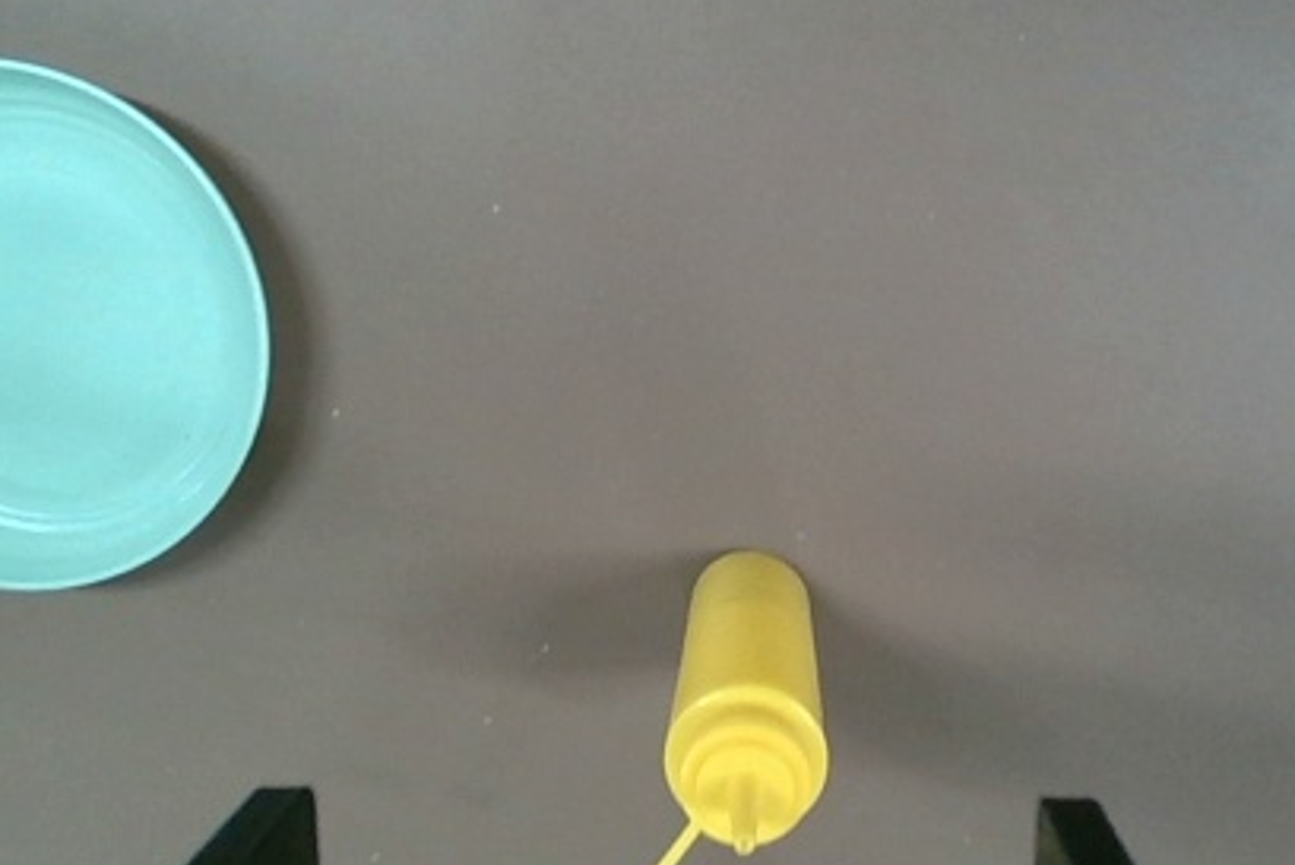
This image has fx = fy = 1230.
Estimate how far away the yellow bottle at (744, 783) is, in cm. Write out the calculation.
Real size ≈ 4.5 cm
Edge pixels: (664, 759), (813, 804)
Size in pixels = √((813 - 664)² + (804 - 759)²) = 156 px
Distance = focal length · real size / size in pixels = 1230 · 4.5 / 156 = 35.5 cm
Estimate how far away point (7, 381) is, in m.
0.475
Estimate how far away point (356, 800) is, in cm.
51.1
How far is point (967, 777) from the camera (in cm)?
50.6
